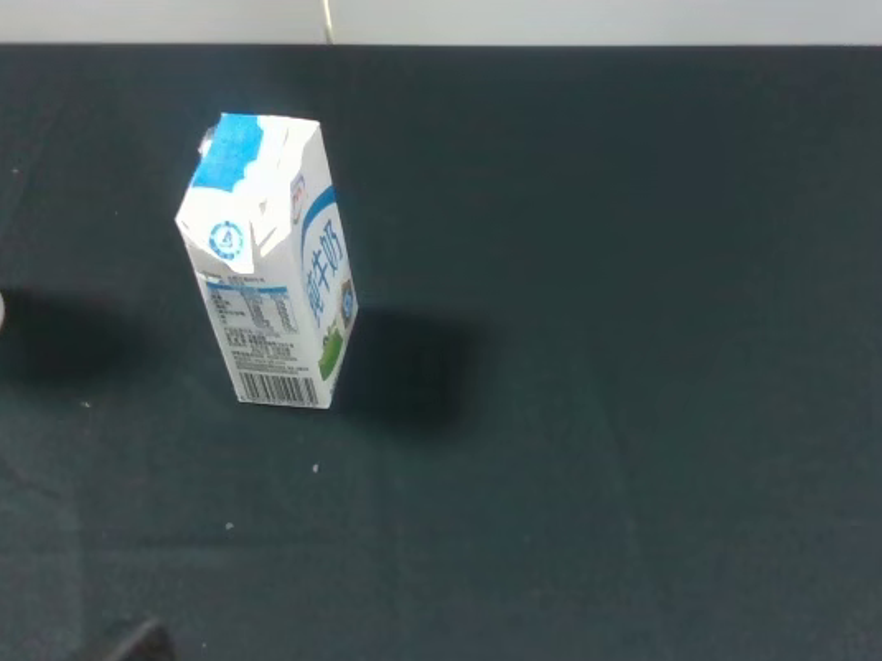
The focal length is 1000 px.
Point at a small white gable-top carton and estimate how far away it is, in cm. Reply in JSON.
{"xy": [264, 262], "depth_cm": 37.8}
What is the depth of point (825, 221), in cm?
54.9
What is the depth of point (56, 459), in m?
0.43
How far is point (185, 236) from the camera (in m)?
0.37
